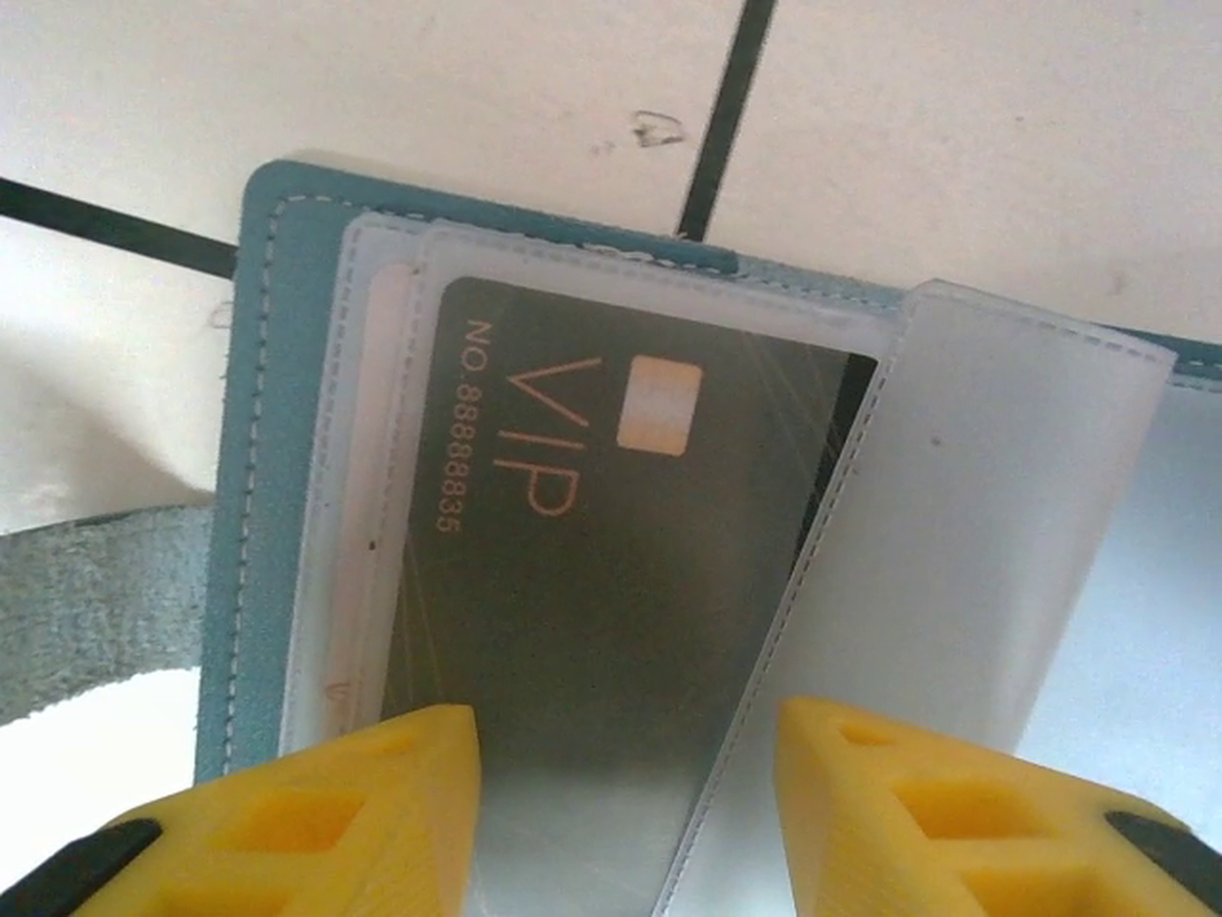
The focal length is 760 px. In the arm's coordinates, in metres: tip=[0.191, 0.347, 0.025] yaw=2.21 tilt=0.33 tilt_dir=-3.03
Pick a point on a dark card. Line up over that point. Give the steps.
Dark card: at (617, 472)
Going straight down, the gripper lands at: (618, 720)
Gap right in the image ≈ 0.000 m
Gap up in the image ≈ 0.034 m
Image right, in the arm's axes = (cos(yaw), sin(yaw)) = (cos(2.21), sin(2.21)) = (-0.597, 0.803)
Image up, in the arm's axes = (-sin(yaw), cos(yaw)) = (-0.803, -0.597)
Move = gap right × image right + gap up × image up = 0.000 × (-0.597, 0.803) + 0.034 × (-0.803, -0.597) = (-0.027, -0.020) m
Target = tip + move = (0.191, 0.347) + (-0.027, -0.020) = (0.164, 0.327) m
Distance to move = √((-0.027)² + (-0.020)²) = 0.034 m
Already lined up (within 0.02 m)? 0.034 ≥ 0.02, so no
